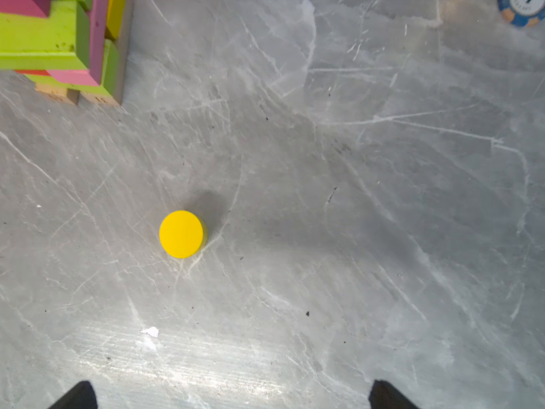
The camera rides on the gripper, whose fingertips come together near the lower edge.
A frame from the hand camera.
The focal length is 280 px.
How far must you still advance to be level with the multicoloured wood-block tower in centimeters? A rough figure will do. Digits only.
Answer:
13
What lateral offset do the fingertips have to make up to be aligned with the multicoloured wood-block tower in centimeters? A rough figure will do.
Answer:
9 to the left
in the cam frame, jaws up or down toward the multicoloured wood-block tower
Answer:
up
